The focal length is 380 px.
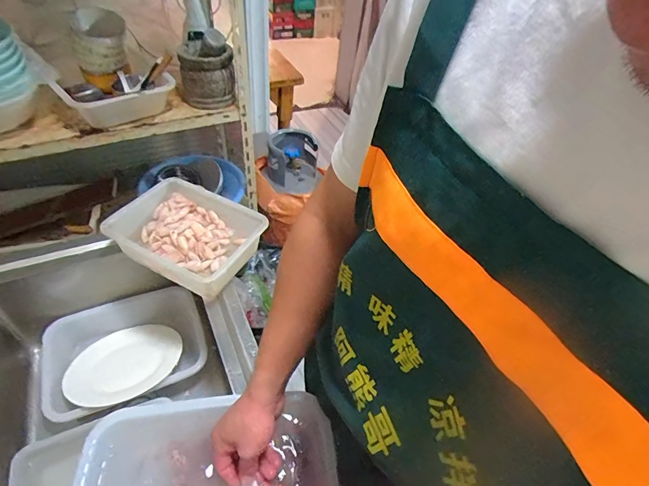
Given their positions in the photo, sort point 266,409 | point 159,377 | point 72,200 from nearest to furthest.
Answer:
point 266,409 → point 159,377 → point 72,200

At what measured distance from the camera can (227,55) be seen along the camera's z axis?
0.936 metres

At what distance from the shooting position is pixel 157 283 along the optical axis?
928 mm

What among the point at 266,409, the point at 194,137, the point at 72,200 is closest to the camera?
the point at 266,409

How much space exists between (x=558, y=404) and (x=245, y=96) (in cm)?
107.6

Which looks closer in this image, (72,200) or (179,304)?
(179,304)

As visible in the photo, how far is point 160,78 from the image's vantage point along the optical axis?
936 mm

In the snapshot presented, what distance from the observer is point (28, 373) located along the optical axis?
840 millimetres

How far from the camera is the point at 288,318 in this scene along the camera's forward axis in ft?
1.505

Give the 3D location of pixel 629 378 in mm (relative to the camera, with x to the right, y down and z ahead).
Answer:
(141, 63, 178)

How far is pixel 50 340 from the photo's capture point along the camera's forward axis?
82.6 cm

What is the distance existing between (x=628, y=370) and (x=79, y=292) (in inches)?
37.90

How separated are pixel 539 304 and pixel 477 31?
0.161m

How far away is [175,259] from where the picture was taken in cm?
79.2

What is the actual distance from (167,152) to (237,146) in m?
0.274

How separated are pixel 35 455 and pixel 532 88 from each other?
925 mm

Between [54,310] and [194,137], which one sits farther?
[194,137]

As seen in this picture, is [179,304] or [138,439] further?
[179,304]

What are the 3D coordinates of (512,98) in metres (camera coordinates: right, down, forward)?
(0.100, -0.077, 0.203)

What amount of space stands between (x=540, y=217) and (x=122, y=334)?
96.7cm

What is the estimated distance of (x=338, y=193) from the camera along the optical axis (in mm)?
422

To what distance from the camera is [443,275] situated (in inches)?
9.75

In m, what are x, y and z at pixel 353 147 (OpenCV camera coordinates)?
(0.028, -0.093, 0.369)
